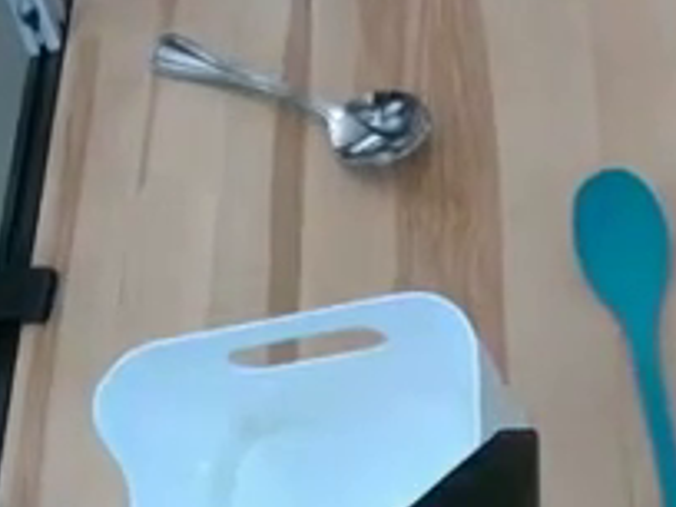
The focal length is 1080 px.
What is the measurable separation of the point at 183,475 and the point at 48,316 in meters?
0.144

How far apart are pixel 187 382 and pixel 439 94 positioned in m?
0.174

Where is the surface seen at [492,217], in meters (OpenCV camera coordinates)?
(0.064, -0.015, 0.441)

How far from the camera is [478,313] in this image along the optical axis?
42.4 centimetres

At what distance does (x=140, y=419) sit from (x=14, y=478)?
126 mm

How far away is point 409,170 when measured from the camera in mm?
470

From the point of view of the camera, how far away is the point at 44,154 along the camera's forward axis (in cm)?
57.3

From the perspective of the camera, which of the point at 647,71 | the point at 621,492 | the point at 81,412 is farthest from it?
the point at 81,412

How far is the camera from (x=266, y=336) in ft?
1.212

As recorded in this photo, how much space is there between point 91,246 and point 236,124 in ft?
0.290

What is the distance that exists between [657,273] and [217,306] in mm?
194

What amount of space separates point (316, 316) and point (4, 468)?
20.6cm

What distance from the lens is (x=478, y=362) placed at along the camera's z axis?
12.85 inches

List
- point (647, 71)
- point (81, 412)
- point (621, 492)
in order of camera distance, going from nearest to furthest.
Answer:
1. point (621, 492)
2. point (647, 71)
3. point (81, 412)

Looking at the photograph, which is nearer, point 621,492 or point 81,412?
point 621,492

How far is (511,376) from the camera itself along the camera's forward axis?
16.01 inches

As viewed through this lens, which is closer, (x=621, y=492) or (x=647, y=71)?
(x=621, y=492)

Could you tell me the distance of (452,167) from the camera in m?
0.461

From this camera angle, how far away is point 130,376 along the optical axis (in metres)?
0.383

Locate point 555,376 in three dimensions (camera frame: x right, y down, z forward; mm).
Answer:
(82, 46, 398)

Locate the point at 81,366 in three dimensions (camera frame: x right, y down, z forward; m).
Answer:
(-0.110, 0.050, 0.503)

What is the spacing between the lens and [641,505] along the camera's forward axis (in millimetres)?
363
